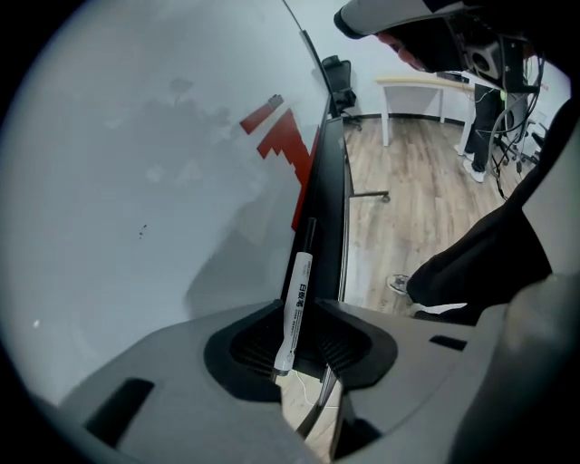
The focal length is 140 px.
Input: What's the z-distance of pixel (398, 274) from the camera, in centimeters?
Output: 75.8 cm
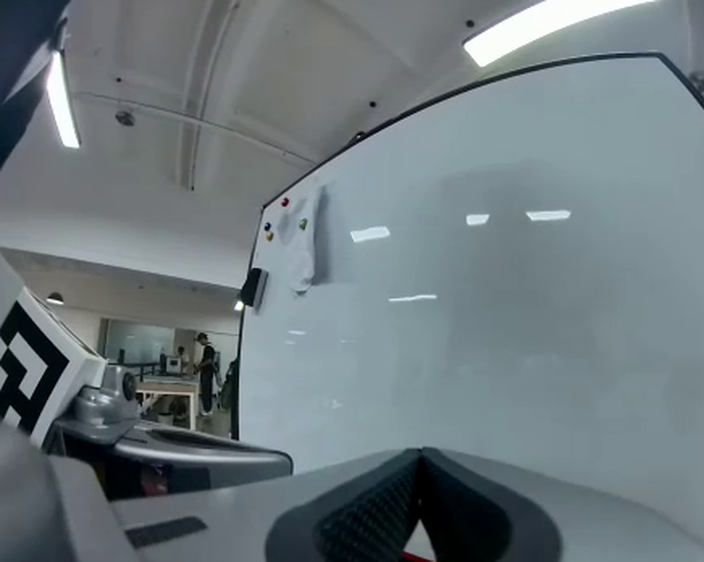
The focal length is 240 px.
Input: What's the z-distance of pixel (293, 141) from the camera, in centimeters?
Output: 269.3 cm
